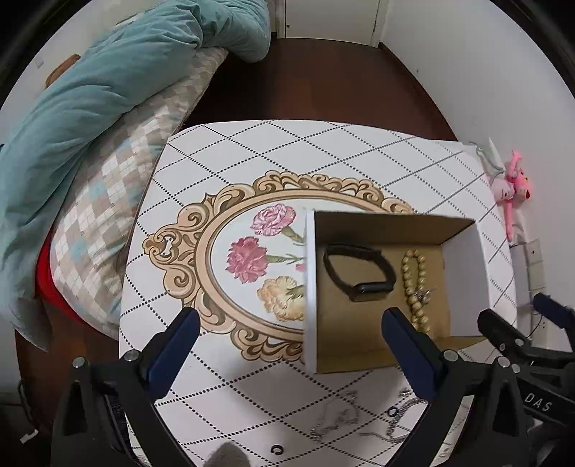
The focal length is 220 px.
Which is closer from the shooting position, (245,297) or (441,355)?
(441,355)

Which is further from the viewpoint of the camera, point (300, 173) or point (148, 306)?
point (300, 173)

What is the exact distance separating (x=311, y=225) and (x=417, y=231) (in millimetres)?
116

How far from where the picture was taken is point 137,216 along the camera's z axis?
0.26m

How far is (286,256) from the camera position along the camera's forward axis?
0.23 metres

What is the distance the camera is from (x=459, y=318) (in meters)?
0.18

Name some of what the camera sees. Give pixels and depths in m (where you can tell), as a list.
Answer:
- black wristband [358, 272]: 0.216 m
- table [287, 151]: 0.271 m
- teal duvet [90, 107]
- open cardboard box [463, 272]: 0.183 m
- wooden bead bracelet [415, 284]

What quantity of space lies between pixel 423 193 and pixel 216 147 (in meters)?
0.29

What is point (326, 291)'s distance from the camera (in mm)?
211

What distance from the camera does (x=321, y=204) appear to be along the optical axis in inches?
9.63

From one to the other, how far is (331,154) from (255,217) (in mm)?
132

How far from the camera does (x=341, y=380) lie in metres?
0.18

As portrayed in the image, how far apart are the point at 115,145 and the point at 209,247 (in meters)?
0.26

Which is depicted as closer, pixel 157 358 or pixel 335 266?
pixel 157 358

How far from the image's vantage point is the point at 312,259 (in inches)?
5.96

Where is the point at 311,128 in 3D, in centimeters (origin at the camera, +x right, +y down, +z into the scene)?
(3.2, -16.6, 28.5)

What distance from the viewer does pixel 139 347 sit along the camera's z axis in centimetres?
18.8

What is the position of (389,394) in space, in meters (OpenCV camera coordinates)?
(0.106, 0.158, 0.176)
